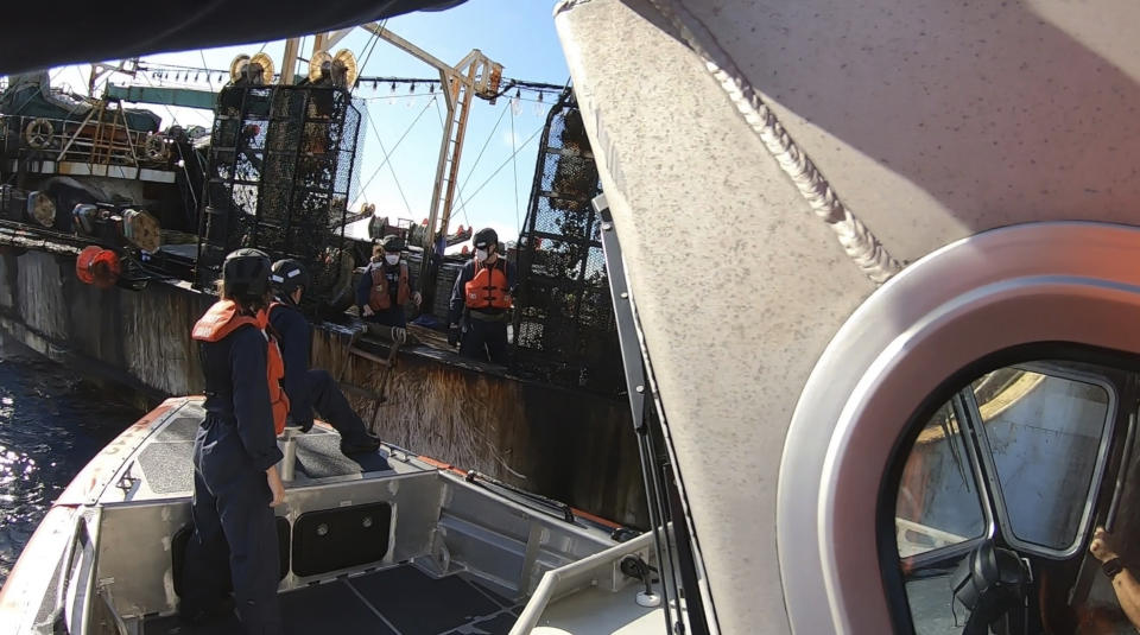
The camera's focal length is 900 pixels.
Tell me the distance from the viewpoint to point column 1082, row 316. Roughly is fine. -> approx. 173 centimetres
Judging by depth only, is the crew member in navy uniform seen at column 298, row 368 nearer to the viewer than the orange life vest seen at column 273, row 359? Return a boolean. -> false
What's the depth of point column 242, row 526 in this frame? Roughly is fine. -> approx. 390 centimetres
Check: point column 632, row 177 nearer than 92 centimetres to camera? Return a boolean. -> false
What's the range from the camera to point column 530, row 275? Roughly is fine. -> approx. 676 centimetres
